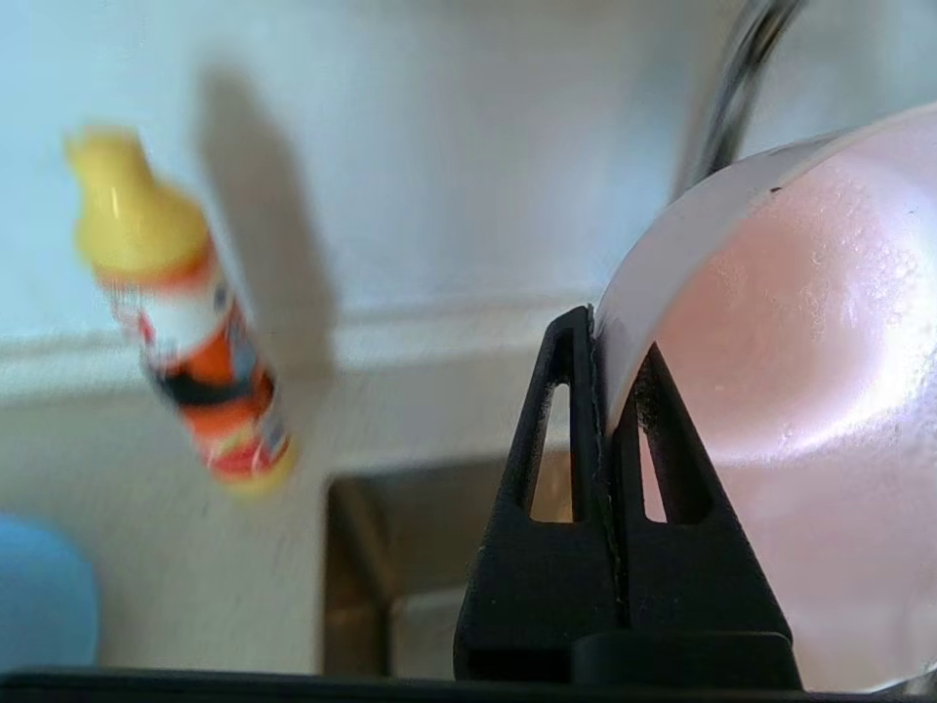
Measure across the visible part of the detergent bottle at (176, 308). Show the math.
Real size ≈ 22.7 cm
Endpoints: (93, 130), (260, 489)
Size in pixels = √((260 − 93)² + (489 − 130)²) = 396 px
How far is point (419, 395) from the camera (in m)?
0.473
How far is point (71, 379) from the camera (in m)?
0.482
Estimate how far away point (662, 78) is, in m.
0.444
